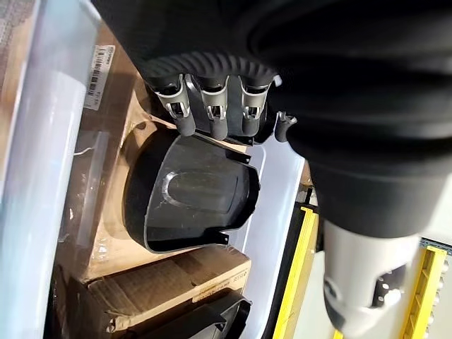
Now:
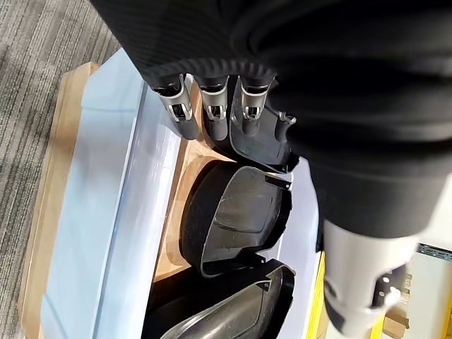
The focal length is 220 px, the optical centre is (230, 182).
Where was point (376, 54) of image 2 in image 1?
on the gripper
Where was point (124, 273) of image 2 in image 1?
[16, 238]
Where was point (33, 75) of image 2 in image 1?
out of view
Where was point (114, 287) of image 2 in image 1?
[4, 252]
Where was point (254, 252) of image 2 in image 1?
[218, 231]
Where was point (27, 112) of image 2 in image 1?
out of view
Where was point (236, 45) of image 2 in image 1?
on the gripper
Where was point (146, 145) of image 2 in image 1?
[40, 84]
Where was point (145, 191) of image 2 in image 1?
[39, 141]
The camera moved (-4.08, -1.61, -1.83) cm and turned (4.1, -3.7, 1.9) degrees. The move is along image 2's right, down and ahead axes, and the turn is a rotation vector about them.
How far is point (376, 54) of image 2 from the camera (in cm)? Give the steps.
Match in image 1: it moves with the camera, so can't triangulate
Depth by eye ≈ 4.3 cm
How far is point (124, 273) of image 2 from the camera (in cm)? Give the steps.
Match in image 1: (16, 238)
Lens distortion: small
Corrected for the turn = (16, 238) rotated by (-4.1, 3.7, -1.9) degrees = (40, 258)
Disparity in x = 40 − 124 = -84 px
Pixels from centre = 40 − 230 = -190 px
Depth = (focal length × move right − pixels from centre × move ahead) ÷ disparity = (220 × (-4.08) − (-190) × (-1.83)) ÷ (-84) = (-897.6 − 347.7) ÷ (-84) = -1245.3 ÷ (-84) = 14.8 cm
